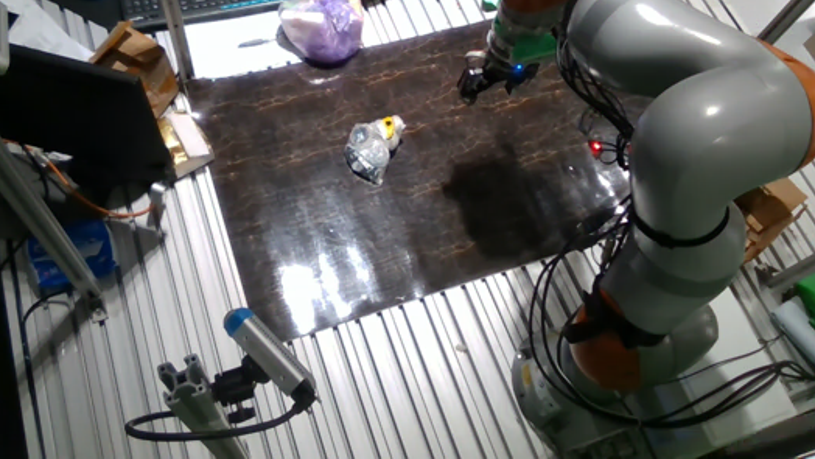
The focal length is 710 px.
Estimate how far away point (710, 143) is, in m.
0.692
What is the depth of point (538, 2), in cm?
101.7
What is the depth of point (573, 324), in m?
0.989
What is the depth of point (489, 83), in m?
1.257
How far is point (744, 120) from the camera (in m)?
0.694
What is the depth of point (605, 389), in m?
0.971
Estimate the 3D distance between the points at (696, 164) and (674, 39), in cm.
18.1
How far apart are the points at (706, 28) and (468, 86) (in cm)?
49.8
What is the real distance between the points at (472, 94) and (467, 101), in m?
0.035
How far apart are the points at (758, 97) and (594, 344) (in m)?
0.400
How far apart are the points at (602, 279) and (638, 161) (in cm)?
25.8
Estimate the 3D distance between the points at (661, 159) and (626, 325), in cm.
28.8
